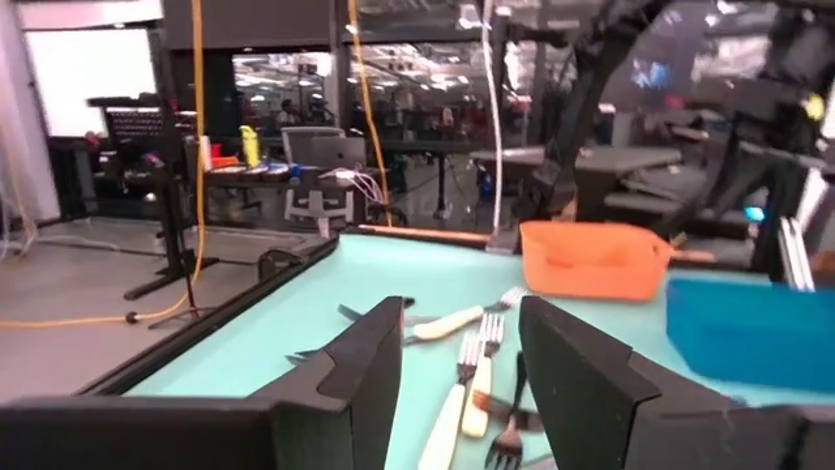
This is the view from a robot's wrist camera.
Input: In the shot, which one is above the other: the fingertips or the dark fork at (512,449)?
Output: the fingertips
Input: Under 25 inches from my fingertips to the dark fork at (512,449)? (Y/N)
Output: Y
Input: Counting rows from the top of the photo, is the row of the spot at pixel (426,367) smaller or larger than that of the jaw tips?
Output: larger
